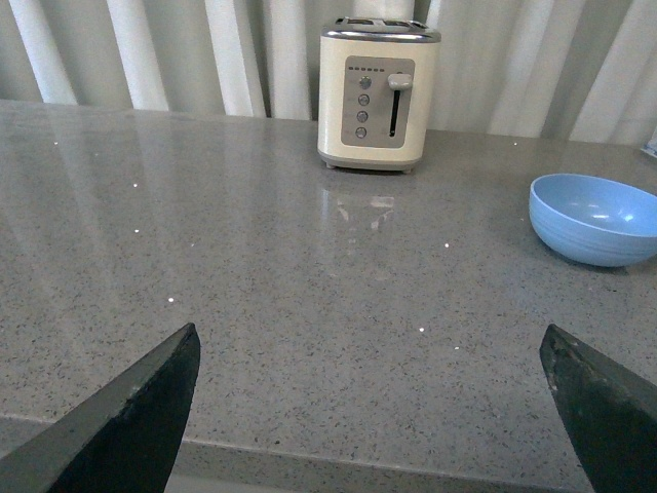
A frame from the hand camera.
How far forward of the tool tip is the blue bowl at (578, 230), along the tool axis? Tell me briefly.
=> 9.5 inches forward.
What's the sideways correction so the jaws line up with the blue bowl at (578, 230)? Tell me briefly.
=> Estimate: 8.4 inches right.
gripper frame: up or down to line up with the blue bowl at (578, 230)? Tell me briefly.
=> Move down.
